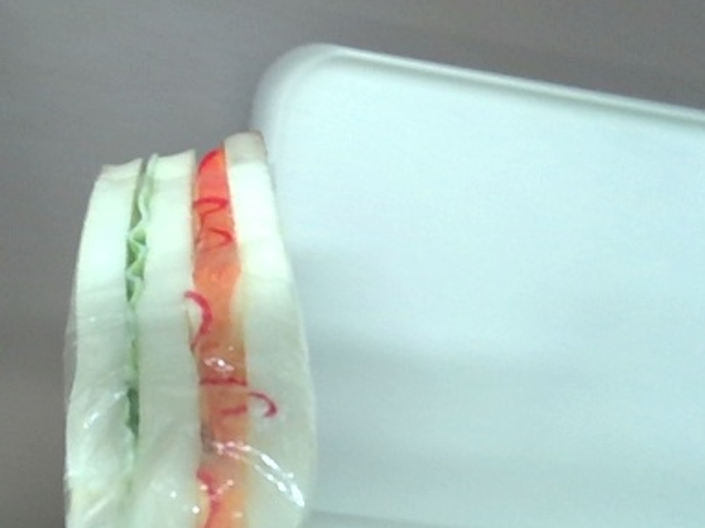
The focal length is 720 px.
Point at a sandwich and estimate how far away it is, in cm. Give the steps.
Pixel: (189, 477)
Edges: (65, 443), (314, 443)
Size in pixels = 314 − 65 = 249 px
Physical size ≈ 4.8 cm
Distance from the camera = focal length × physical size / size in pixels = 720 × 4.8 / 249 = 13.9 cm
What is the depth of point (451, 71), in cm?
36.7
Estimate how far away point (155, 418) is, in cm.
13.8
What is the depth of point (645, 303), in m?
0.393
